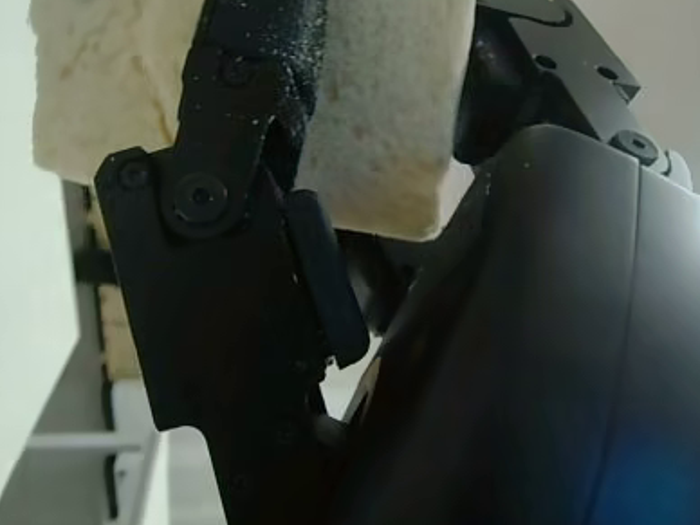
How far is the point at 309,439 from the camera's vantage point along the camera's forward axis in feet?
0.24

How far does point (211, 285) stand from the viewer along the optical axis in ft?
0.25

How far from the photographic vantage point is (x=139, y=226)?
3.00 inches

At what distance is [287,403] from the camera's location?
74 mm

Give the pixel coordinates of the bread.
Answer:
(125, 6)
